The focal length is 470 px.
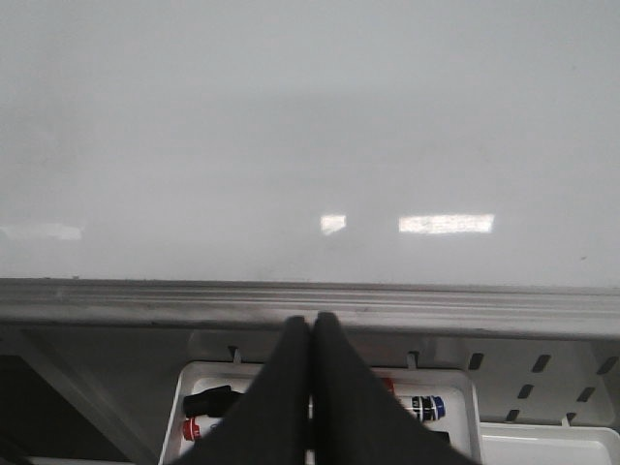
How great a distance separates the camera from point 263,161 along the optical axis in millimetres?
193

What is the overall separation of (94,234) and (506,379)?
0.873 feet

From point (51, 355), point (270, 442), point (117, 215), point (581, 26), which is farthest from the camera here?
point (51, 355)

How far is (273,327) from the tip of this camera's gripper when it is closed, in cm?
8.2

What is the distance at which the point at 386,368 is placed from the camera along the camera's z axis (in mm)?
326

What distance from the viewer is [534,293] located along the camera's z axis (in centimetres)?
18.2

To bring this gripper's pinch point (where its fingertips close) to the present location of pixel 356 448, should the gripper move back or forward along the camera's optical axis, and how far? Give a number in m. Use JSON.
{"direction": "back", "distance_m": 0.054}

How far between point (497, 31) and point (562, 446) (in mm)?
323

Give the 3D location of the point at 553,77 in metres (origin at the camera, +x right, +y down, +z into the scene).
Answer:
(0.087, -0.053, 0.174)

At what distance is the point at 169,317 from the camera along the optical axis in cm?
20.0

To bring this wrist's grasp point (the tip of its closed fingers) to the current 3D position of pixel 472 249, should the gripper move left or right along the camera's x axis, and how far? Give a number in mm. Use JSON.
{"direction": "right", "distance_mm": 61}

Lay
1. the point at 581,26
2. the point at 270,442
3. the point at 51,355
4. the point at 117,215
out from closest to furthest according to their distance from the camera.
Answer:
the point at 270,442 → the point at 581,26 → the point at 117,215 → the point at 51,355

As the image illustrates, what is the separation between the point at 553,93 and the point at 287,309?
5.12 inches

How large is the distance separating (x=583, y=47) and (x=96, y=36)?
189mm

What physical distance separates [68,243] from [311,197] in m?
0.109

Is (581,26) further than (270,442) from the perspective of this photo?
Yes

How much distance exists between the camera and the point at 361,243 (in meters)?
0.190

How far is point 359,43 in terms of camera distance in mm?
183

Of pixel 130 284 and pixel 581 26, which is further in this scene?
pixel 130 284

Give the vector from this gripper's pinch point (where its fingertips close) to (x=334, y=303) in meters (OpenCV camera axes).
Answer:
(0.008, 0.001, 0.075)

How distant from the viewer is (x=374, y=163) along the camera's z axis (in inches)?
7.35

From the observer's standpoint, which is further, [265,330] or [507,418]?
[507,418]

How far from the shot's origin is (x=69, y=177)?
205mm

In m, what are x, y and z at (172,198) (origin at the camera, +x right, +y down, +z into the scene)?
(-0.059, -0.010, 0.199)

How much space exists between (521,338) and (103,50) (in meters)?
0.203

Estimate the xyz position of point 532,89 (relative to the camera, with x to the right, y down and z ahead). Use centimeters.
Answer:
(8.0, -4.9, 17.6)

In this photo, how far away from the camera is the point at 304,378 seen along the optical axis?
84mm
